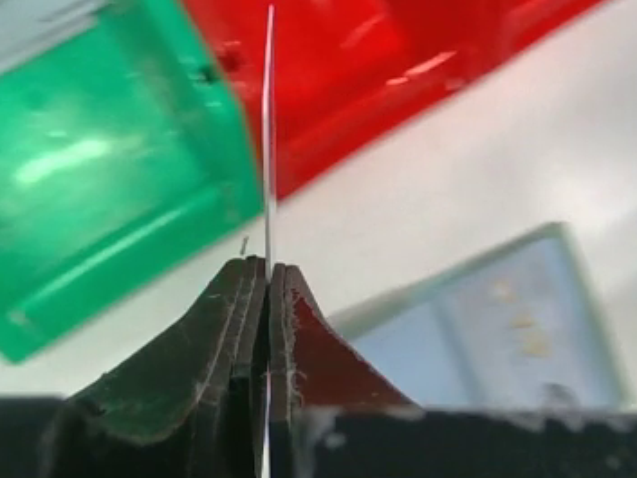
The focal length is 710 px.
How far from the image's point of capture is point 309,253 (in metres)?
0.337

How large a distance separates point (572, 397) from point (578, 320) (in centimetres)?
3.9

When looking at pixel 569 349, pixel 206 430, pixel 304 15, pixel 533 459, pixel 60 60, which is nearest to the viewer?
pixel 533 459

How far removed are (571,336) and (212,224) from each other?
0.650 ft

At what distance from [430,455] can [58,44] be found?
30.8 centimetres

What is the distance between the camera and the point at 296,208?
33.6cm

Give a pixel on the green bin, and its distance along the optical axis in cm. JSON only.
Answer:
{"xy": [53, 170], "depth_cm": 30.3}

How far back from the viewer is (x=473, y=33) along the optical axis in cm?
30.3

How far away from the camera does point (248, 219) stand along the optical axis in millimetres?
297

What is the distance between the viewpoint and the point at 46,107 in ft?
0.989

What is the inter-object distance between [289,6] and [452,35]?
0.256 feet

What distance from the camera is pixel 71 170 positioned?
30.5 centimetres

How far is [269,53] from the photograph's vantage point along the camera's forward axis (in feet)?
1.068

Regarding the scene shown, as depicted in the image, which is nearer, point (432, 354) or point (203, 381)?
point (203, 381)

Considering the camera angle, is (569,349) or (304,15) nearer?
(304,15)

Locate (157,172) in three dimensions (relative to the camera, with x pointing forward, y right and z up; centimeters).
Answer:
(31.5, -7.2, 3.0)

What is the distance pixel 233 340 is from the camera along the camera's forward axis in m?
0.098

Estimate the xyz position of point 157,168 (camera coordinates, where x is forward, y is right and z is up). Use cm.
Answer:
(31.5, -7.2, 3.2)
